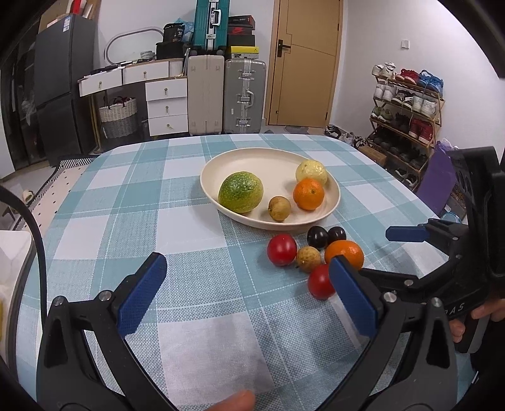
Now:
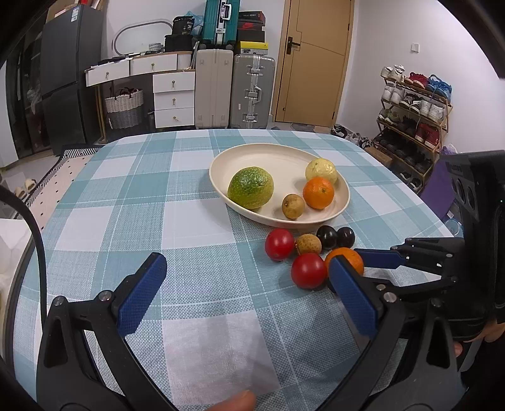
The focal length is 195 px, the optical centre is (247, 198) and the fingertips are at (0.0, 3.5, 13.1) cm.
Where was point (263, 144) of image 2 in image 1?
[253, 149]
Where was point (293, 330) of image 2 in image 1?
[285, 330]
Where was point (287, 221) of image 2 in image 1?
[276, 223]
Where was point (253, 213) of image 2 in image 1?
[244, 217]
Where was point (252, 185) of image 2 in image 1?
[241, 189]
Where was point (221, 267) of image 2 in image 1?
[213, 271]
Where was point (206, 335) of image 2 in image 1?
[201, 337]
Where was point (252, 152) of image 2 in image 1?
[242, 156]
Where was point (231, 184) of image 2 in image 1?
[221, 189]
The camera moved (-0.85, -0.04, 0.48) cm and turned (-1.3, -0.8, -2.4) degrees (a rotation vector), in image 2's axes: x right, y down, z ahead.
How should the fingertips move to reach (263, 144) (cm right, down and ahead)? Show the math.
Same point in image 1: (253, 149)
Lens distortion: small
Without the rotation = (253, 149) rotated by (1.3, 0.8, 2.4) degrees = (258, 145)
Shift in x = 258 - 263 = -5 px, too small to triangulate
Depth by eye: about 35.7 cm
Right of the camera: about 3.1 cm
Down from the camera: about -10.1 cm
From the fingertips = (right, down, depth) - fingertips = (3.1, -10.1, 35.7) - (0.0, 3.5, 13.1) = (3.1, -13.6, 22.6) cm
Is that point where the fingertips would close? no
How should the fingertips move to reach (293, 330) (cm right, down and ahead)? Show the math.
Same point in image 1: (285, 330)
Lens distortion: too large to triangulate
Depth by eye: about 13.3 cm
Right of the camera: about 3.8 cm
Down from the camera: about 11.1 cm
From the fingertips = (right, down, depth) - fingertips = (3.8, 11.1, 13.3) - (0.0, 3.5, 13.1) = (3.8, 7.6, 0.2) cm
Is that point where the fingertips would close? no
